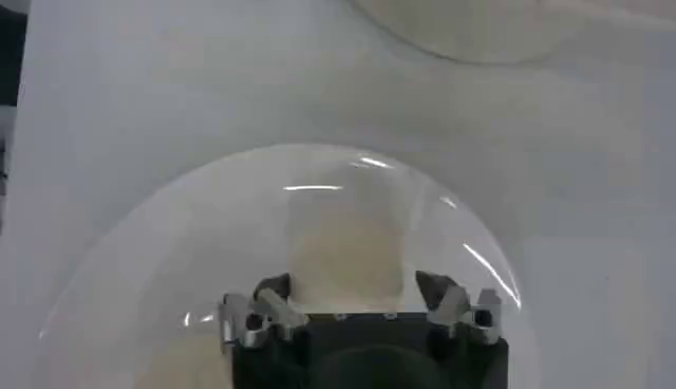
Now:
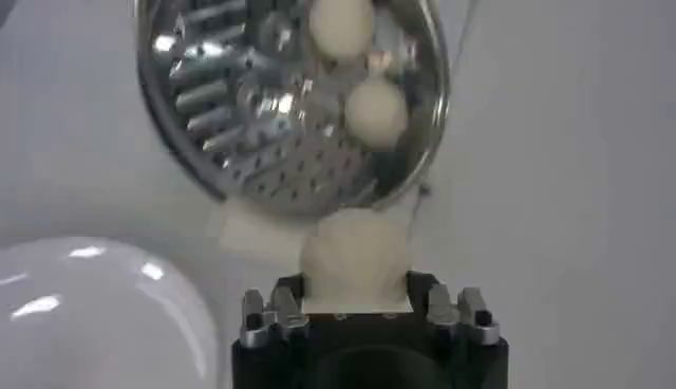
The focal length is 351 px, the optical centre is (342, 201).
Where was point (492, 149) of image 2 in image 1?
out of view
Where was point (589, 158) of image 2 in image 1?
out of view
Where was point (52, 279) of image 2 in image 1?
[255, 237]
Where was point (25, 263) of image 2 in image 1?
[213, 218]
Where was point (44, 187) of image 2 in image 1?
[198, 98]
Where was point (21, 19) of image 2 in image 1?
out of view
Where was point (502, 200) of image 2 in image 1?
out of view
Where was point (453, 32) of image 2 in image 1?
out of view
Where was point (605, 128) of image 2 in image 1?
out of view
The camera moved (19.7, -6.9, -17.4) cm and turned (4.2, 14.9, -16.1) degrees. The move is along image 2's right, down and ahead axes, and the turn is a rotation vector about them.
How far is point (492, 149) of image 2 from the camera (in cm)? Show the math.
In image 1: out of view, so can't triangulate
Estimated depth ~ 58.5 cm
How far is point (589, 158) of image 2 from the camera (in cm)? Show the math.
In image 1: out of view, so can't triangulate
Estimated depth ~ 68.4 cm
